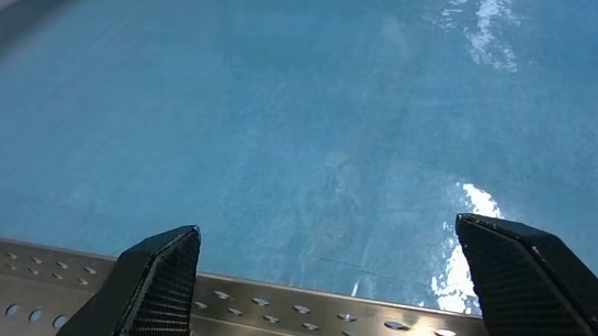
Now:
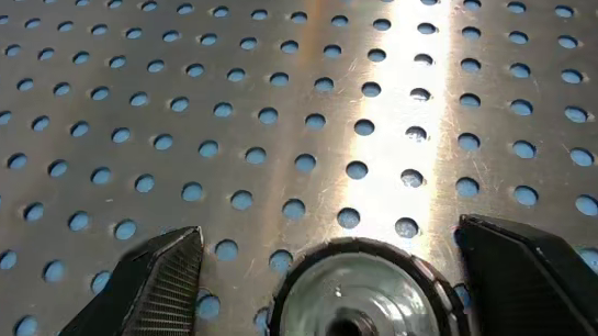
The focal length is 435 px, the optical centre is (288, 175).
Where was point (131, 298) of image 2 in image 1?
on the gripper
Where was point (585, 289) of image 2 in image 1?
on the gripper
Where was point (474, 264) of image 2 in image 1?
on the gripper
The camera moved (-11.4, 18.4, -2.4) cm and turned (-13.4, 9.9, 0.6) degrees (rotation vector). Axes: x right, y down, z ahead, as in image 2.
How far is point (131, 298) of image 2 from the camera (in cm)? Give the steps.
Same point in image 1: it moves with the camera, so can't triangulate
Depth by eye ≈ 7.0 cm
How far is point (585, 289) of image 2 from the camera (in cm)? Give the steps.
Same point in image 1: it moves with the camera, so can't triangulate
Depth by eye ≈ 6.6 cm
